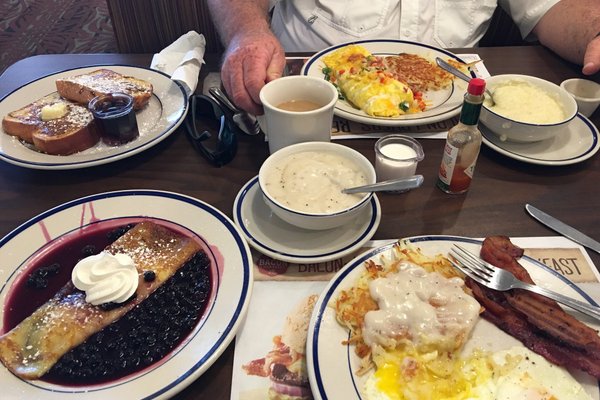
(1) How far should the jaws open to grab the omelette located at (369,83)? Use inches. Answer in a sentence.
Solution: I'd estimate 3.1 inches.
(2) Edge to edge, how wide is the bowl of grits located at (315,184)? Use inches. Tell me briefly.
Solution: Somewhere near 5.4 inches.
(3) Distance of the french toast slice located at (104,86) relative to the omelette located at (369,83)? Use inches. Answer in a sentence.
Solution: It's about 15.6 inches.
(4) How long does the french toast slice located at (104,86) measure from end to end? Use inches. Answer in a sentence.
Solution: My estimate is 5.7 inches.
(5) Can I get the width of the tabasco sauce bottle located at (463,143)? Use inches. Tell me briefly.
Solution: The tabasco sauce bottle located at (463,143): about 1.7 inches.
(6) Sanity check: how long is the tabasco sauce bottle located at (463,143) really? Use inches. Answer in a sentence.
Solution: It measures roughly 5.7 inches.
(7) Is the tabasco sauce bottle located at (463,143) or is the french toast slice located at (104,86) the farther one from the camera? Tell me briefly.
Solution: the french toast slice
